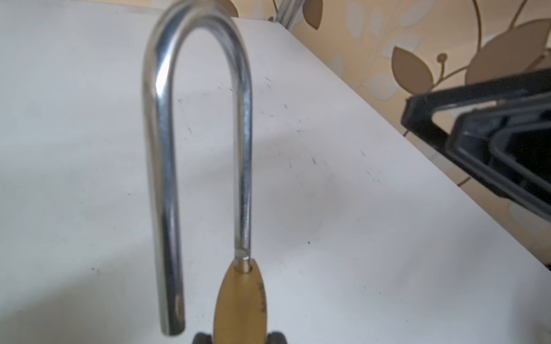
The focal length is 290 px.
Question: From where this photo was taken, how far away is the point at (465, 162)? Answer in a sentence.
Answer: The range from the camera to the point at (465, 162) is 0.128 m.

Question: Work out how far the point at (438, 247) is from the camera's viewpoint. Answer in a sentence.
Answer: The point at (438, 247) has a depth from the camera of 0.412 m.

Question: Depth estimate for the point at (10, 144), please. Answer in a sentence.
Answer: The point at (10, 144) lies at roughly 0.218 m from the camera.

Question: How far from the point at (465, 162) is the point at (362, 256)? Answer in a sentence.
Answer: The Euclidean distance from the point at (362, 256) to the point at (465, 162) measures 0.224 m.

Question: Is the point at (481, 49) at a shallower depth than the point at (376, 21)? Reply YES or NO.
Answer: YES.

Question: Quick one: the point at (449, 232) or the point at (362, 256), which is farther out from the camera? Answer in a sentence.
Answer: Between the point at (449, 232) and the point at (362, 256), the one that lies farther from the camera is the point at (449, 232).

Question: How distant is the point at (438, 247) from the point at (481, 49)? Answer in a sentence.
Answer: The direct distance between the point at (481, 49) and the point at (438, 247) works out to 0.360 m.

